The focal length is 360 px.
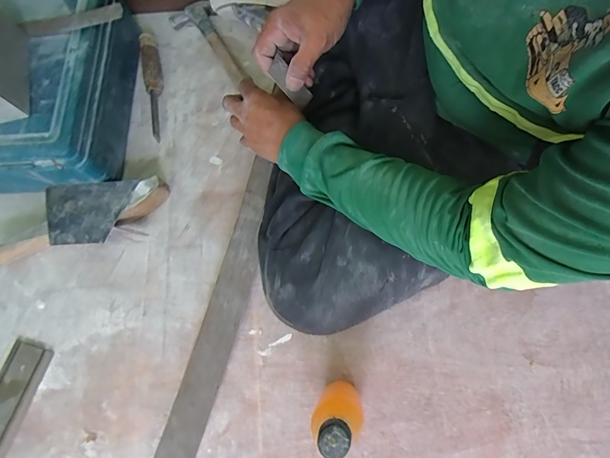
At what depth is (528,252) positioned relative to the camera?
0.839 ft

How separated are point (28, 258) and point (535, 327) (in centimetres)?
77.1

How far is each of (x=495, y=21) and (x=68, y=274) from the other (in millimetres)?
643

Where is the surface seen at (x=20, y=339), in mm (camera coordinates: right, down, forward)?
(-406, 159, 563)

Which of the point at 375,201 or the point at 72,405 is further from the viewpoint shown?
the point at 72,405

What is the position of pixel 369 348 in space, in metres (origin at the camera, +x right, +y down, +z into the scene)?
(0.094, 0.172, 0.503)

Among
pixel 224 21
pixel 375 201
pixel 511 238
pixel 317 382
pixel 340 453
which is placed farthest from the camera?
pixel 224 21

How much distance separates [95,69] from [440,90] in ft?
1.647

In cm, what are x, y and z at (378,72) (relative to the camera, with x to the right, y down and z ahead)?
(10.3, -21.5, 48.1)

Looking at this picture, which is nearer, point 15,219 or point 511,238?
point 511,238

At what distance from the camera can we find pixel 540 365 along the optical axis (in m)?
0.467

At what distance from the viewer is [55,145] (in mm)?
512

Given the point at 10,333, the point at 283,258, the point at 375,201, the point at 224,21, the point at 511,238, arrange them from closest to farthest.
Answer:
the point at 511,238 < the point at 375,201 < the point at 283,258 < the point at 10,333 < the point at 224,21

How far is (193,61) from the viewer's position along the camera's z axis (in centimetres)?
68.2

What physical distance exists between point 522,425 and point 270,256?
407 millimetres

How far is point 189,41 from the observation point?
697mm

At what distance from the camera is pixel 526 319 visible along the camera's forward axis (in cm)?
48.5

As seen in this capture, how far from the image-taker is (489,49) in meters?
0.278

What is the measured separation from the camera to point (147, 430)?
0.507 meters

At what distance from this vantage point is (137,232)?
0.592 meters

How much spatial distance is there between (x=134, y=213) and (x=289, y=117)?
296 millimetres

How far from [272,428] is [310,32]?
512 mm

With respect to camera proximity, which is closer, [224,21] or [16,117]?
[16,117]
